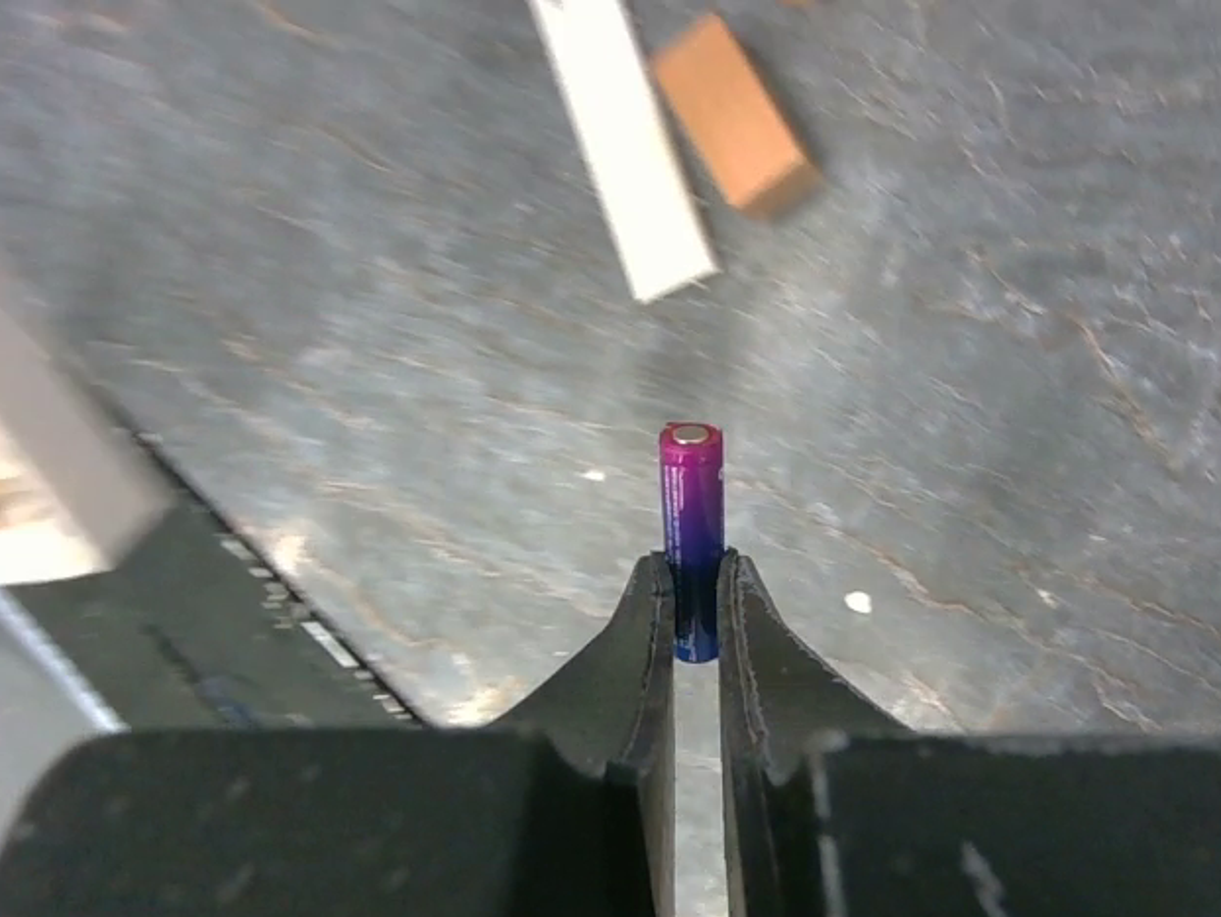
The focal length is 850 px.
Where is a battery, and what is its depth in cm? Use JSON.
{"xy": [690, 519], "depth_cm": 13.6}
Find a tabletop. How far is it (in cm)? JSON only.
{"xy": [1216, 295], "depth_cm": 22.5}
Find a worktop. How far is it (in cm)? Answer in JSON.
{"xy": [1159, 393], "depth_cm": 23.2}
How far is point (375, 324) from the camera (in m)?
0.317
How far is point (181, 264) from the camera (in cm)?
34.7
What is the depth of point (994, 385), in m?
0.247
